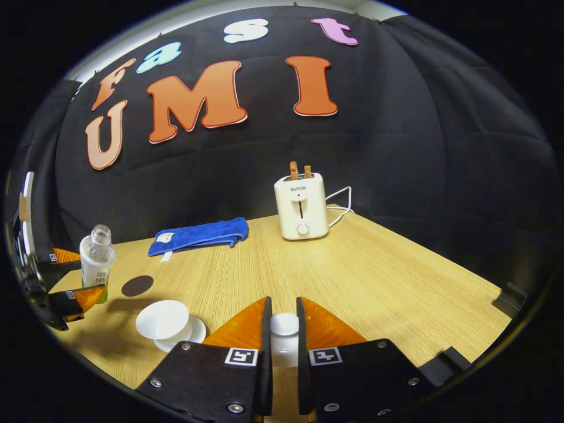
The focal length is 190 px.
the depth at point 144,173? No need to be exact. Use a full sentence.
Answer:
From the viewpoint of this photo, point 144,173 is 57 centimeters away.
Let me know the depth of point 191,295. No need to be exact. Tell me briefly.
Answer:
In camera coordinates, point 191,295 has a depth of 30 centimeters.
Say the depth of point 242,118. No need to be exact. Use a full sentence.
Answer:
Relative to the camera, point 242,118 sits at a depth of 57 centimeters.
What's the additional depth of point 178,268 compared with point 286,298? No need to be exact. Tell me briefly.
Answer:
Relative to point 286,298, point 178,268 is further back by 14 centimeters.
i need the depth for point 211,130
No need to be exact. Use a full sentence.
Answer:
Seen from the camera, point 211,130 lies at a depth of 56 centimeters.
From the camera, how far is point 396,235? No need to be exact. Use a full sentence.
Answer:
From the look of it, point 396,235 is 40 centimeters from the camera.
